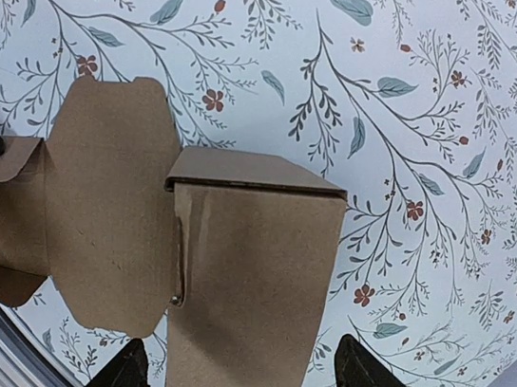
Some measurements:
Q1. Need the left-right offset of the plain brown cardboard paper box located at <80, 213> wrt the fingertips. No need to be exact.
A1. 11 cm to the left

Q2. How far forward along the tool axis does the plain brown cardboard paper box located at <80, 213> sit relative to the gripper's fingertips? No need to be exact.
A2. ~12 cm

